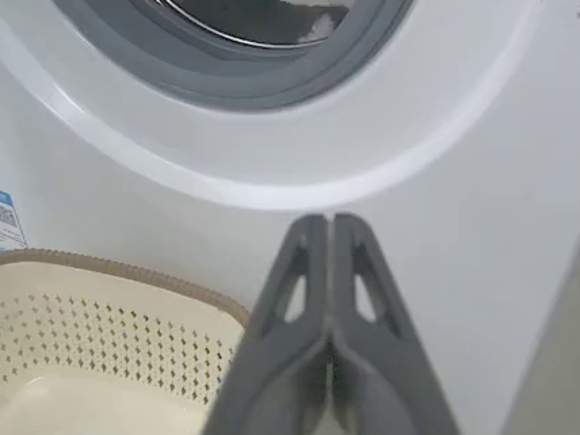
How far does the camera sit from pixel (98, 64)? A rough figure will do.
Somewhere near 0.55 m.
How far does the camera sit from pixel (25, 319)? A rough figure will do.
Somewhere near 0.65 m.
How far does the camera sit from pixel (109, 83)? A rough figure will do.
Somewhere near 0.56 m.
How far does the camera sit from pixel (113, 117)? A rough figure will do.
Somewhere near 0.58 m.
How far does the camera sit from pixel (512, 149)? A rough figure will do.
Somewhere near 0.40 m.
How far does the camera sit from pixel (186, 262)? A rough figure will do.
Somewhere near 0.62 m.
